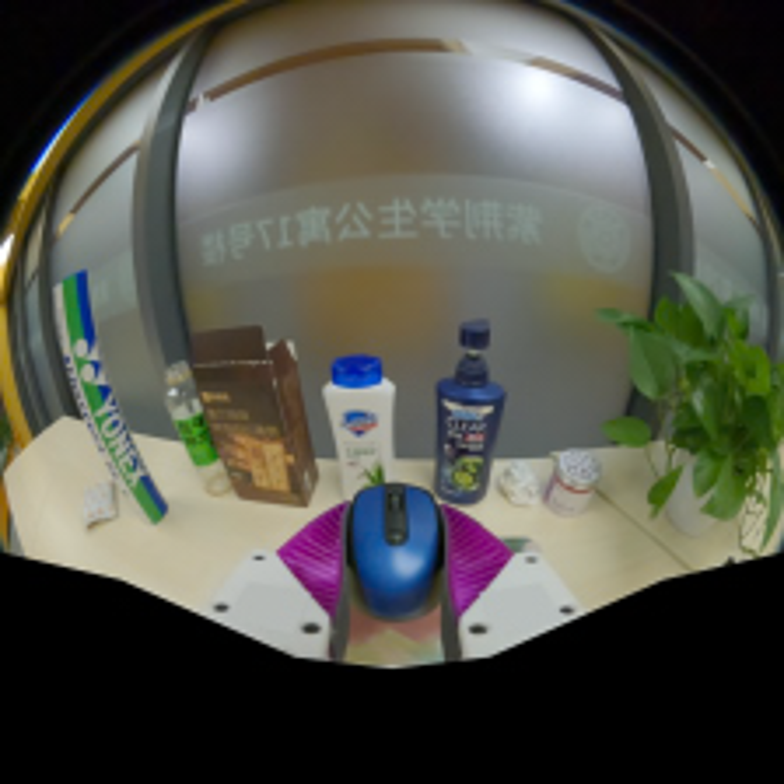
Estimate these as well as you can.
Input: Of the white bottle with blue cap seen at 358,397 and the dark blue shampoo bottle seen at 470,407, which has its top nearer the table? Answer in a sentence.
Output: The white bottle with blue cap is less tall.
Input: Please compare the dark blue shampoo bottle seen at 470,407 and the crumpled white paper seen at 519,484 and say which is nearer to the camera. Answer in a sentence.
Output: The dark blue shampoo bottle sits closer.
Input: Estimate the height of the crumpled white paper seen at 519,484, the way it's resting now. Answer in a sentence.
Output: It stands 0.039 metres high.
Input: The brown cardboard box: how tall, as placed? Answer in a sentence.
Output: It's 0.248 metres tall.
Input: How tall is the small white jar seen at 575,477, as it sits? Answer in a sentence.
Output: It stands 0.071 metres high.
